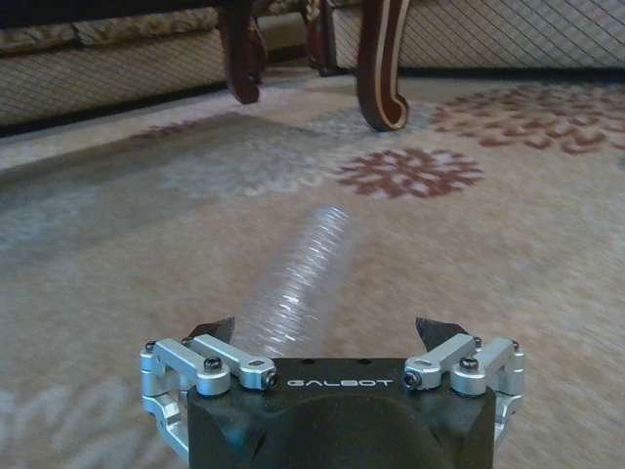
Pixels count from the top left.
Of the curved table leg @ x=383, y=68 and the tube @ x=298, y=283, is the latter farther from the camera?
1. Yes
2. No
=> 2. No
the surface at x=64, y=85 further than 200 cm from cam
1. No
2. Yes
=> 1. No
